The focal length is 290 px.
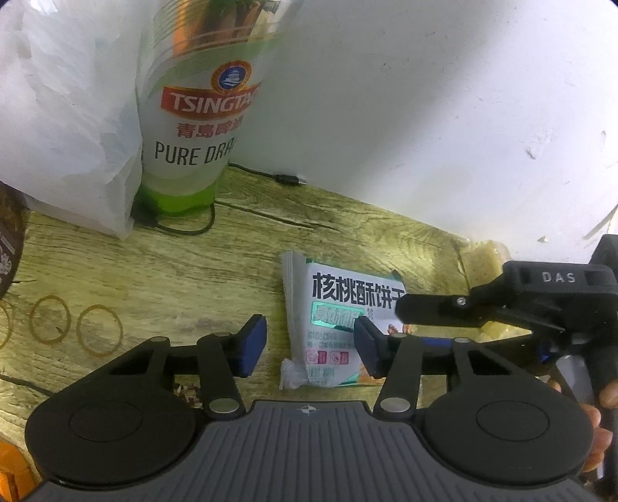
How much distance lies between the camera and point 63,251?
134 mm

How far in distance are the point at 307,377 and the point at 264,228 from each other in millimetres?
114

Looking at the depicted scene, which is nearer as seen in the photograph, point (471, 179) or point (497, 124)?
point (497, 124)

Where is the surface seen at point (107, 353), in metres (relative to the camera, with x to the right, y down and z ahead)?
(-0.113, 0.057, 0.127)

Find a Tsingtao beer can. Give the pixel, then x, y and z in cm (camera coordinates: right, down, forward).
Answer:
(192,116), at (-5.0, -5.9, 10.8)

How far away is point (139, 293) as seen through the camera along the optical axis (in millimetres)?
150

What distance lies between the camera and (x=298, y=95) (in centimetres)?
17.1

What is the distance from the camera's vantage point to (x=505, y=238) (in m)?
0.339

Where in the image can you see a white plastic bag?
(65,116)

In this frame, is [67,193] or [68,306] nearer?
[67,193]

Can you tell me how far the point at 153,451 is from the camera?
4.2cm

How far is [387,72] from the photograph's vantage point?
153mm

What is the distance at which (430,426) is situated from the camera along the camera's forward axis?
0.052 metres

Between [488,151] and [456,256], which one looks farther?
[456,256]

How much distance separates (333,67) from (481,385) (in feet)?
0.583

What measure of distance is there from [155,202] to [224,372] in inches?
5.12

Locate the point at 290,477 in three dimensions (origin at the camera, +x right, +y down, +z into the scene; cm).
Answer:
(-0.3, 4.1, 4.1)

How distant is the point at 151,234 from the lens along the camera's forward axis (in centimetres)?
16.9

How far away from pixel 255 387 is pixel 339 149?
18.0 centimetres

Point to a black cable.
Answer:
(182,231)
